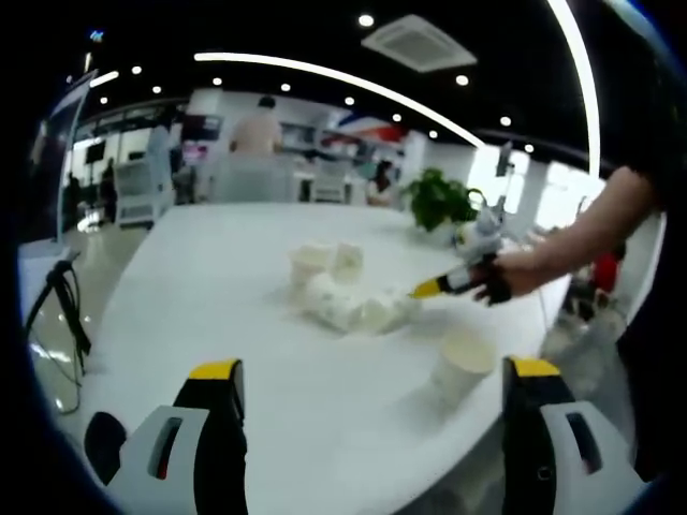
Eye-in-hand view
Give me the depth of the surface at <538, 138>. Roughly 310.6 centimetres
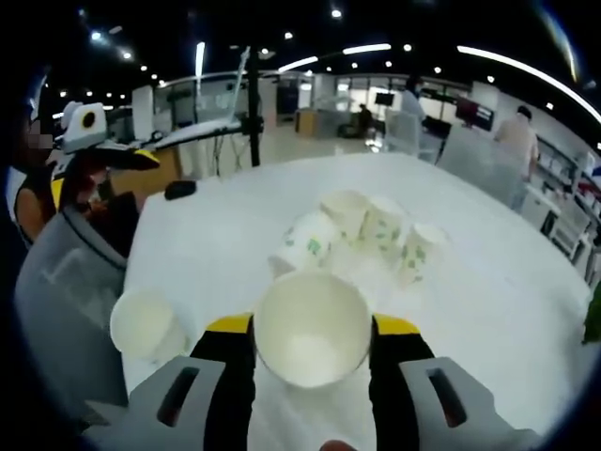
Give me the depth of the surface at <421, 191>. Roughly 54.3 centimetres
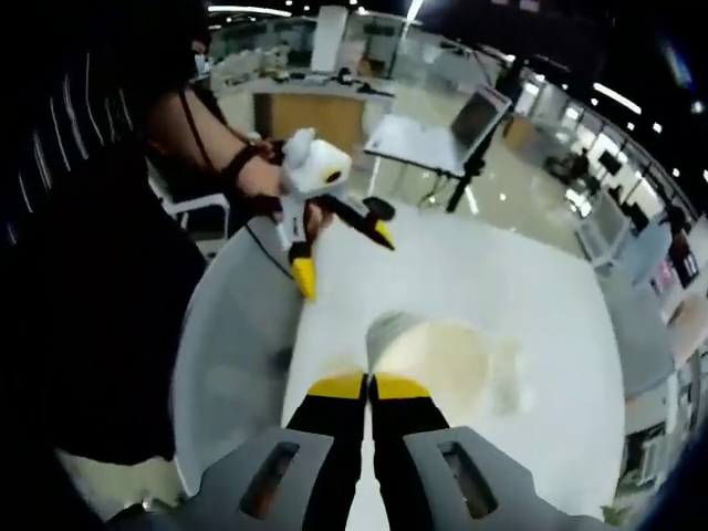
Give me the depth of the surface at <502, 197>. Roughly 250.7 centimetres
